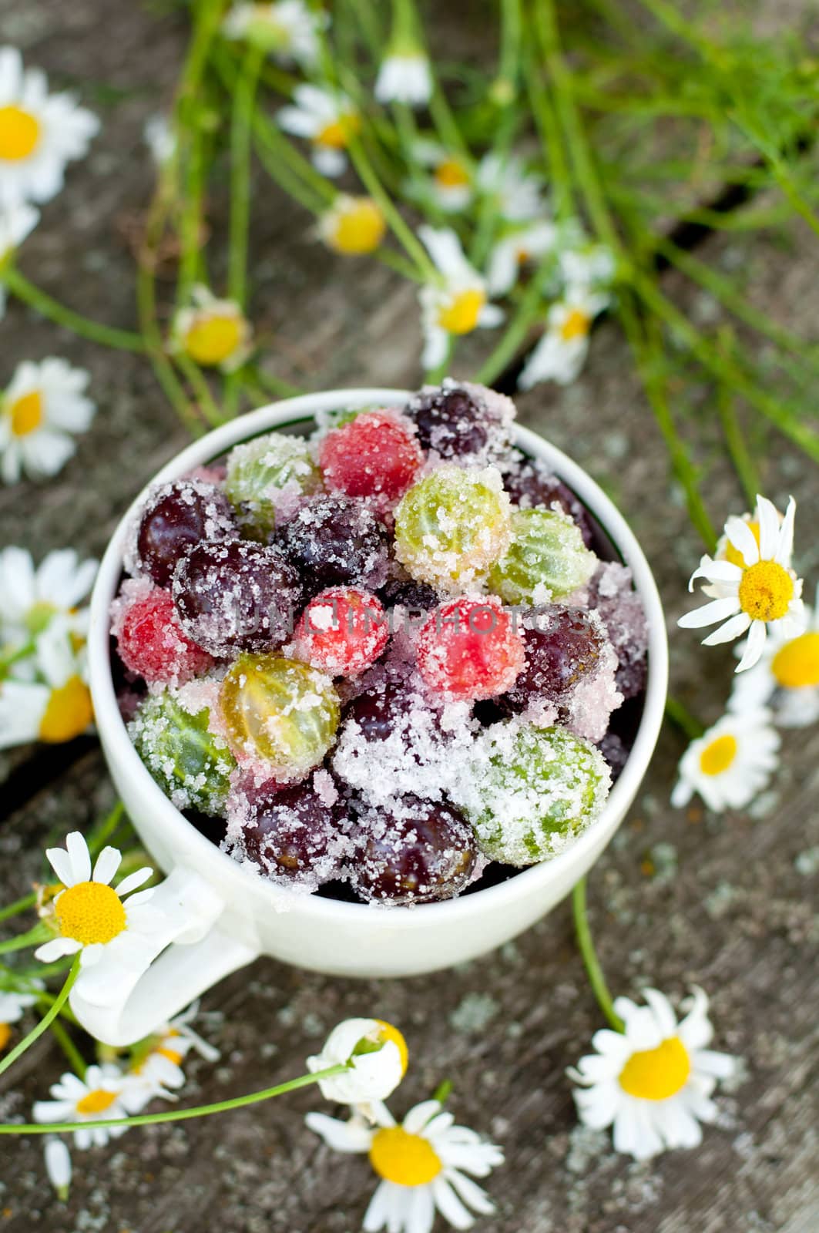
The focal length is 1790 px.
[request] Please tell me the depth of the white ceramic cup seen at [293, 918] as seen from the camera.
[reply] Roughly 26.6 centimetres from the viewpoint.
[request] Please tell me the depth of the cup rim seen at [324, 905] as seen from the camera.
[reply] Roughly 26.1 centimetres from the viewpoint.
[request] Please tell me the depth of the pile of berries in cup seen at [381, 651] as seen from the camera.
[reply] Roughly 26.3 centimetres from the viewpoint.
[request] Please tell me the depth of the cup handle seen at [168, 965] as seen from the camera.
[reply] Roughly 28.2 centimetres from the viewpoint.
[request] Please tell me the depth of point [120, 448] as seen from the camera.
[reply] Roughly 38.1 centimetres from the viewpoint.
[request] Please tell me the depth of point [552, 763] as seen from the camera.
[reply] Roughly 26.0 centimetres from the viewpoint.
